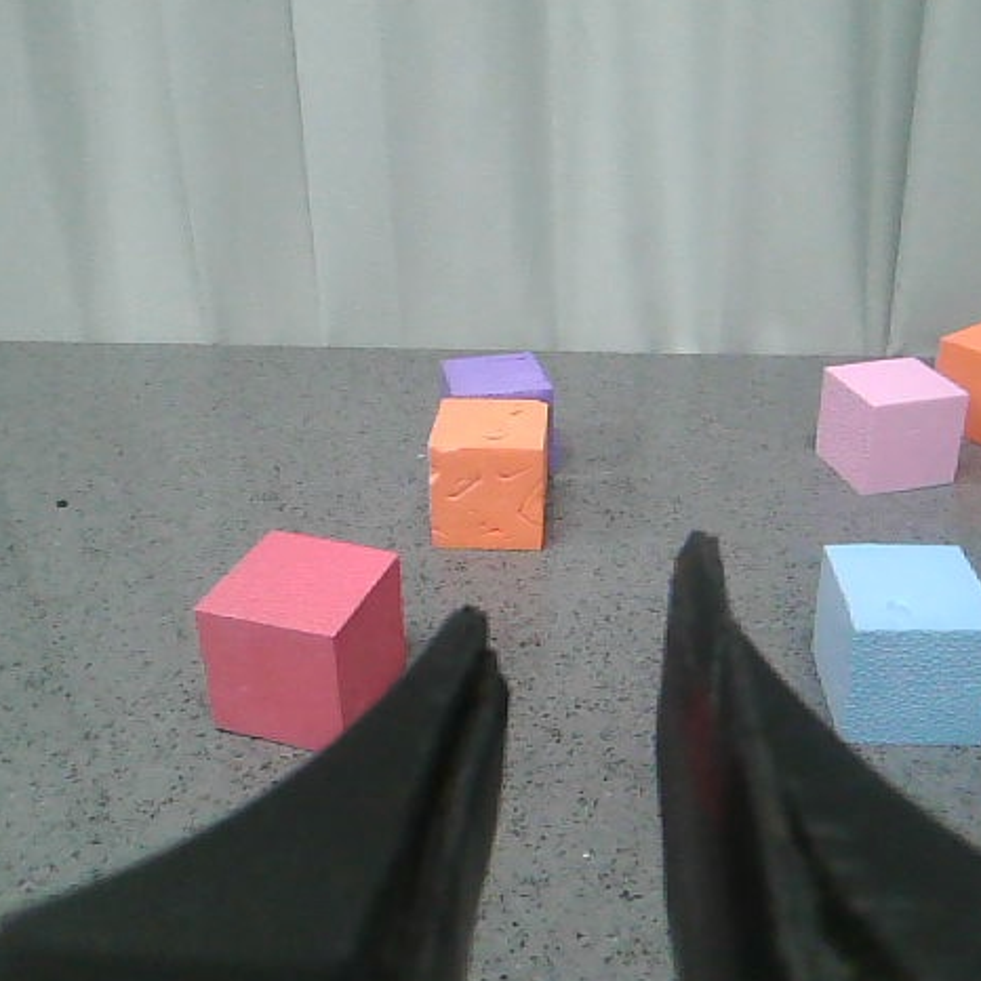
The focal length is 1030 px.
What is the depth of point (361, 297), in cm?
79.9
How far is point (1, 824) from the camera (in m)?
0.386
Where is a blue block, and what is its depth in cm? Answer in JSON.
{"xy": [910, 632], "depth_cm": 40.4}
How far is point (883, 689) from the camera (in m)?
0.416
